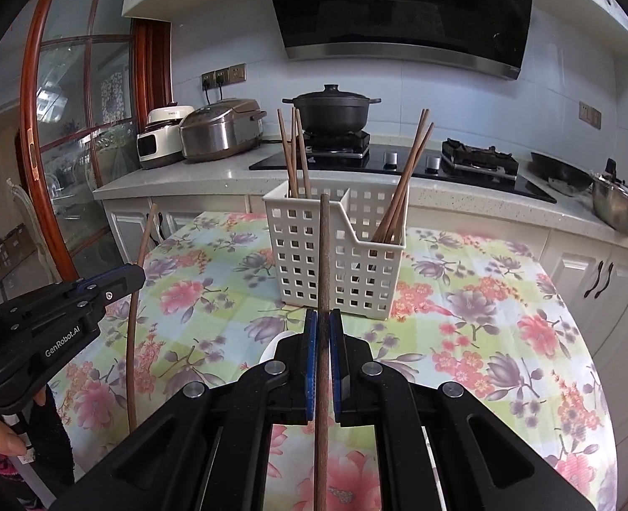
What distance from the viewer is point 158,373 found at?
239mm

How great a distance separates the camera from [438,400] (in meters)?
0.064

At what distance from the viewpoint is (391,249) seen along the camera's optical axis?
248mm

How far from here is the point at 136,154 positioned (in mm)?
1179

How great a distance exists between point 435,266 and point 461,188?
196 mm

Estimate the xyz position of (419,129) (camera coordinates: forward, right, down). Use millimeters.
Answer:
(259, 123, -148)

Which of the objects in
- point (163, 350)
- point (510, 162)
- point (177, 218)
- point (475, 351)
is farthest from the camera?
point (177, 218)

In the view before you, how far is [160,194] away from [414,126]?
95.1 centimetres

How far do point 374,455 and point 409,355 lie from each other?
12.1 centimetres

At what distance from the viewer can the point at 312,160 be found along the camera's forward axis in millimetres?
661

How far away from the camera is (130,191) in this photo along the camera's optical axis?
696 mm

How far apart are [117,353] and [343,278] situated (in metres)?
0.320

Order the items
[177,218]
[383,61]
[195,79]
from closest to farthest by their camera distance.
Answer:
[177,218]
[383,61]
[195,79]

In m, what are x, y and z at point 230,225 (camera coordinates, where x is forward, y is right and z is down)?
(0.566, -0.190, -0.067)

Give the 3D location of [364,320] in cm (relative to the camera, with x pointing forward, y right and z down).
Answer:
(30.8, 6.2, 8.0)

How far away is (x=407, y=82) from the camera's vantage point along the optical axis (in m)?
0.804

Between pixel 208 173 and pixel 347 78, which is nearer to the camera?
pixel 208 173

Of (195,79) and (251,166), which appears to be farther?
(195,79)

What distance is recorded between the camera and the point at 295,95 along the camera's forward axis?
953 millimetres

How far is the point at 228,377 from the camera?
9.55 inches

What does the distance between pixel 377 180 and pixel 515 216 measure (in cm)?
31.1

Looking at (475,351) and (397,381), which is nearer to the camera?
(397,381)

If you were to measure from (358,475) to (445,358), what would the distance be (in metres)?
0.158
